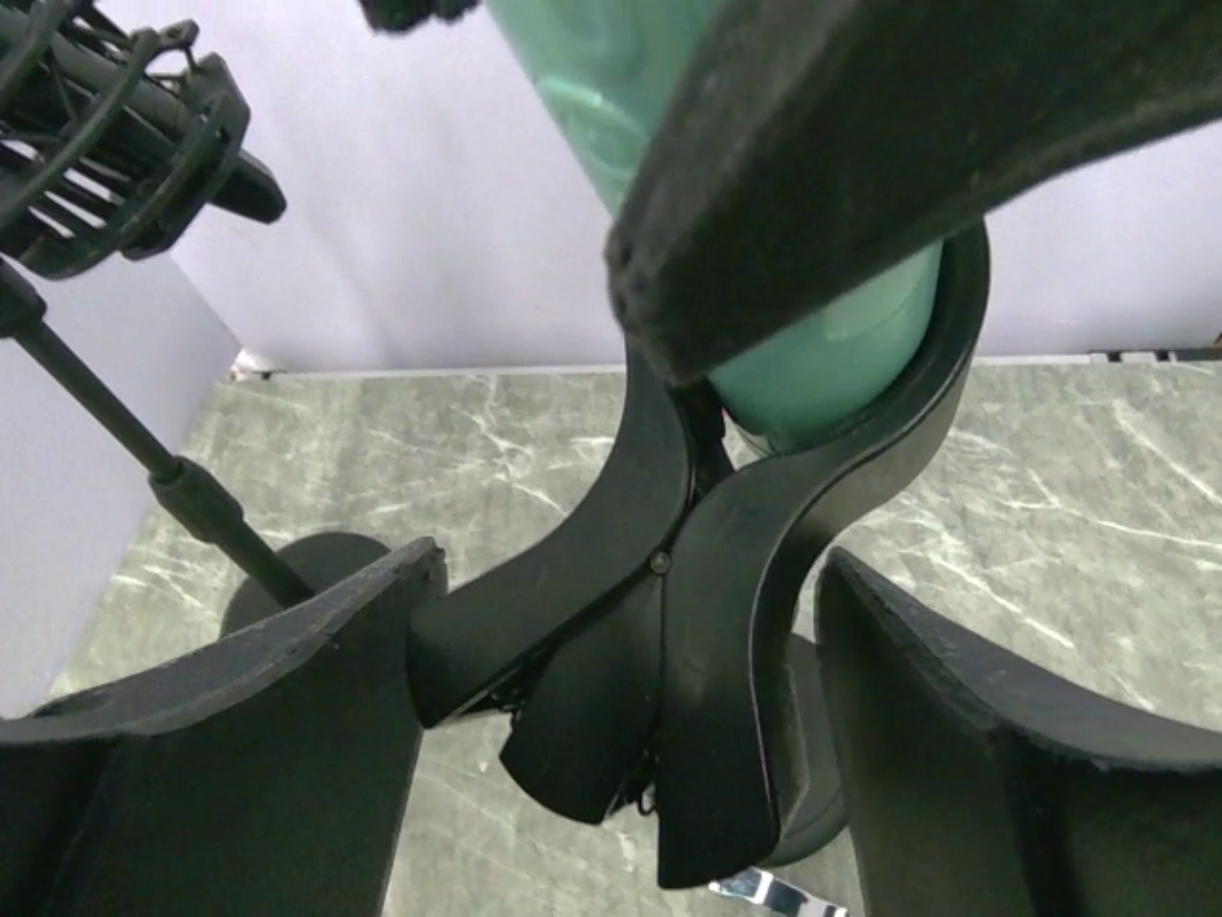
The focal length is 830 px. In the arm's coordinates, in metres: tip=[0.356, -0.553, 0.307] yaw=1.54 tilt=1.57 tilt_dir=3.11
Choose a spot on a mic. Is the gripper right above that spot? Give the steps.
Mic: at (90, 138)
Where the gripper would land: (748, 897)
Error right in the picture ≈ -0.145 m
Error up in the picture ≈ 0.122 m
Picture right, in the arm's axes = (cos(yaw), sin(yaw)) = (cos(1.54), sin(1.54)) = (0.031, 1.000)
Picture up, in the arm's axes = (-sin(yaw), cos(yaw)) = (-1.000, 0.031)
Move = error right × picture right + error up × picture up = -0.145 × (0.031, 1.000) + 0.122 × (-1.000, 0.031) = (-0.126, -0.141) m
Target = tip + move = (0.356, -0.553) + (-0.126, -0.141) = (0.230, -0.694) m
Distance to move = √((-0.126)² + (-0.141)²) = 0.189 m
Lined up (within 0.02 m)? 0.189 ≥ 0.02, so no
